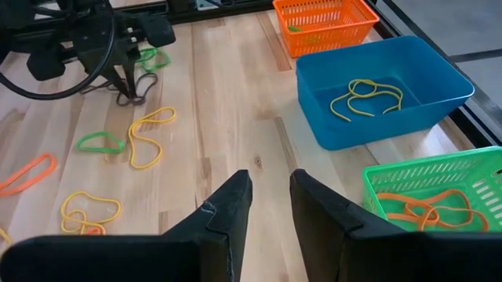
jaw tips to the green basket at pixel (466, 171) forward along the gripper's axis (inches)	5.9
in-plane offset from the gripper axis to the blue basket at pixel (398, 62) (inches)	8.4 to the right, 1.1 up
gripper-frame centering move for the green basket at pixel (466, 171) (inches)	8.9 to the right, 2.9 down
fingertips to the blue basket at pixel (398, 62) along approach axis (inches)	12.1
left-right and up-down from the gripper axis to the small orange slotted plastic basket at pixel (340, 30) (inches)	5.3 to the right, 2.9 up
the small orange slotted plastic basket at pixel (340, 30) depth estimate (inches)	16.0
